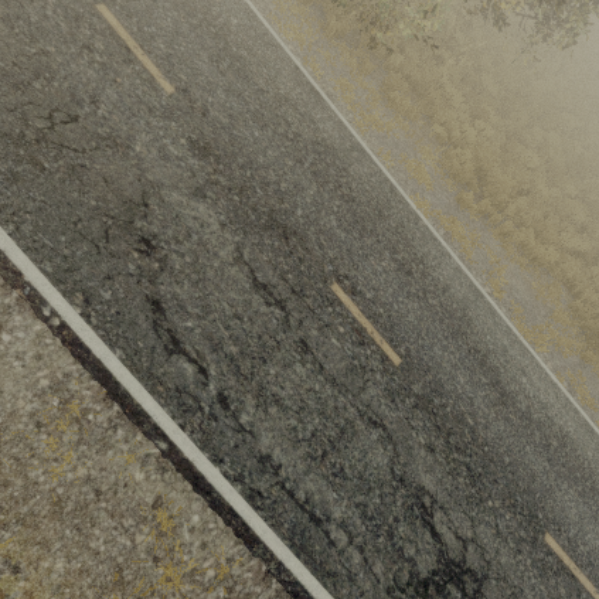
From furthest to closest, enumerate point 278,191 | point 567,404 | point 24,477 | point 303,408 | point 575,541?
point 567,404 → point 575,541 → point 278,191 → point 303,408 → point 24,477

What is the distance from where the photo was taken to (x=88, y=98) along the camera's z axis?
6.41 meters

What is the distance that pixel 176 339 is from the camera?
19.0ft

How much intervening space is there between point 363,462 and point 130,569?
11.4ft

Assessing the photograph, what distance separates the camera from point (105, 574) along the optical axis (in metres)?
4.53

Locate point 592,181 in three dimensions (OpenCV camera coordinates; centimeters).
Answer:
(1001, -400, 1684)

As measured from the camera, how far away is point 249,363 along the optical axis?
6.27 m

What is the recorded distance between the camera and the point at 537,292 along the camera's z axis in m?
12.2

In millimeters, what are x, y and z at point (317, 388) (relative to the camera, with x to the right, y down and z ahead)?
(251, 1336, 6731)

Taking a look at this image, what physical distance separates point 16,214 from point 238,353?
3.29 m

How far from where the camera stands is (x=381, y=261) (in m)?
8.70

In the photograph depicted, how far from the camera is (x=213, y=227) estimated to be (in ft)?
22.2

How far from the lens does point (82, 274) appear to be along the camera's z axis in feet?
17.9

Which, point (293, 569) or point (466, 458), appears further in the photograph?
point (466, 458)

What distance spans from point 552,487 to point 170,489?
24.5 feet

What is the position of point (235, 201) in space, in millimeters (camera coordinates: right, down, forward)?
(-1038, -1542, 7218)

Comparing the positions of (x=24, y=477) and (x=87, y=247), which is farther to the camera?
(x=87, y=247)

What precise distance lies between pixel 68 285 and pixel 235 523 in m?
3.57

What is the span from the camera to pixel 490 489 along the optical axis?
7946mm

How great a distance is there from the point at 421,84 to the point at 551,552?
453 inches

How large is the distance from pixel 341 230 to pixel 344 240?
0.66 ft

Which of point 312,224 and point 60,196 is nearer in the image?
point 60,196

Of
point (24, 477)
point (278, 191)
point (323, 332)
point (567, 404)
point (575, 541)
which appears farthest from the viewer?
point (567, 404)
